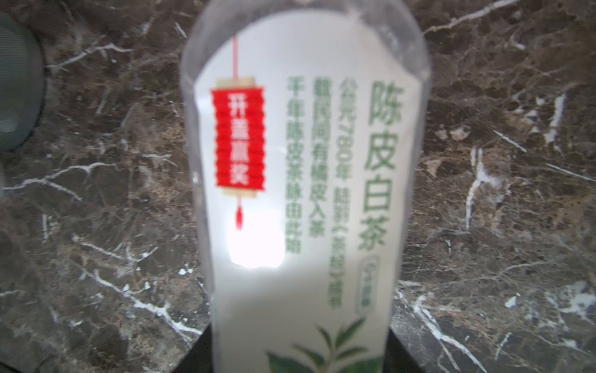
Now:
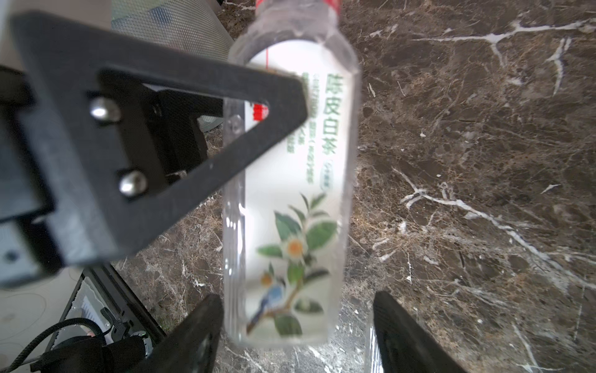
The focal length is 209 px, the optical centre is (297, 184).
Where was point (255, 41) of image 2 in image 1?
moved
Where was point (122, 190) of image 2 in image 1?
moved
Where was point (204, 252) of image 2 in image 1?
[68, 287]
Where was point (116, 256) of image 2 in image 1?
moved
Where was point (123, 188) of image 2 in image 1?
moved
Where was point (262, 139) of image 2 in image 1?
moved
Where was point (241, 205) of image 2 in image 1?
moved
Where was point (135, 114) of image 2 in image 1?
moved
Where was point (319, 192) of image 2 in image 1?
moved
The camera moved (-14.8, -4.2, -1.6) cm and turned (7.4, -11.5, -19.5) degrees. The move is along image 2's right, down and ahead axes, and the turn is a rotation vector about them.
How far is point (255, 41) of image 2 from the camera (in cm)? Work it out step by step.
In image 1: it moved, so can't triangulate
Depth ≈ 8.2 cm
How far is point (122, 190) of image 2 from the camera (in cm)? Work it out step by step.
In image 1: it moved, so can't triangulate
Depth ≈ 6.2 cm
